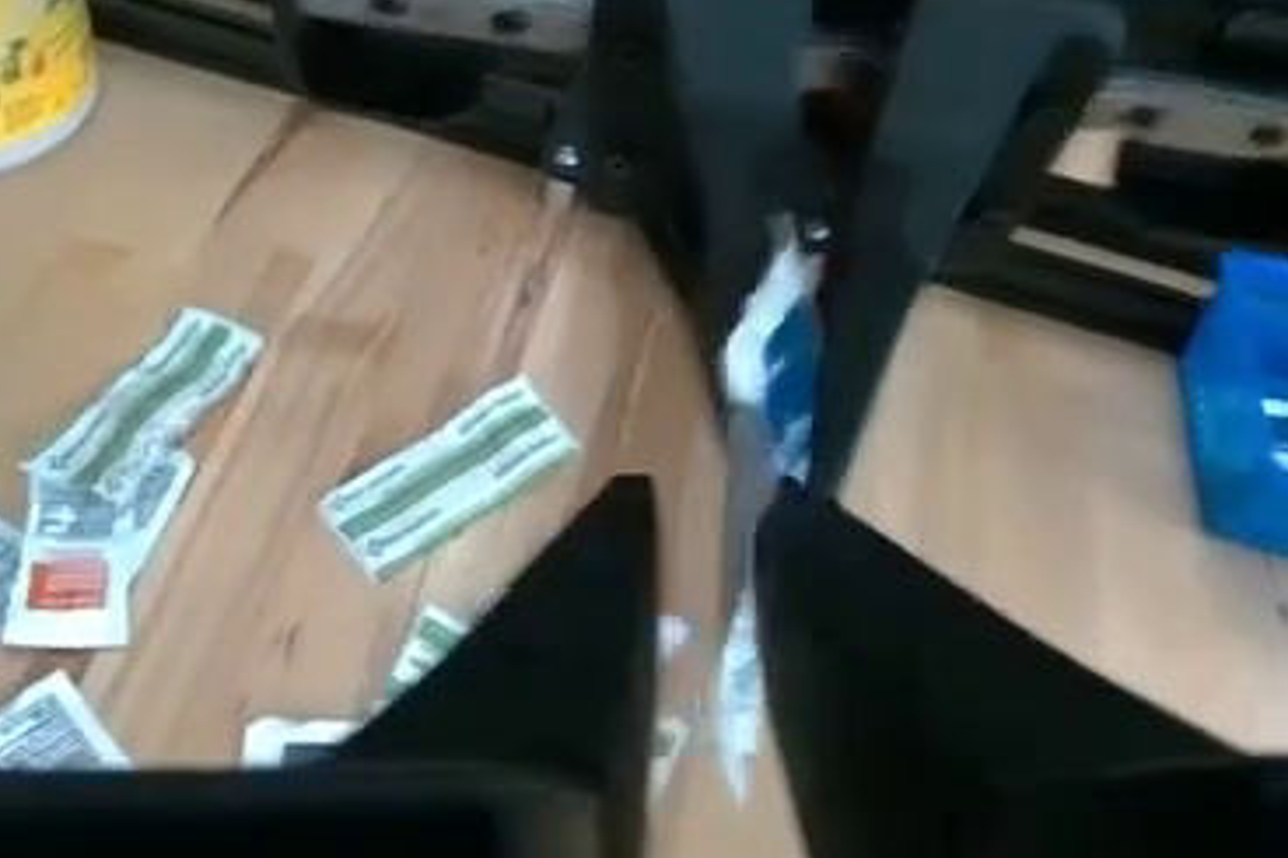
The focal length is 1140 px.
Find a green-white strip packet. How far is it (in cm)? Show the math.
Pixel: (498, 446)
Edge pixels: (344, 544), (551, 413)
Span in the image = sqrt((551 - 344)^2 + (544 - 413)^2) = 245 px
Physical span: about 8.4 cm
Depth = focal length * physical span / span in the image = 1140 * 8.4 / 245 = 39.1 cm
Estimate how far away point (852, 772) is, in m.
0.075
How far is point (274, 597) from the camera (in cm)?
34.5
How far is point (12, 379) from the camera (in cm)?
37.4
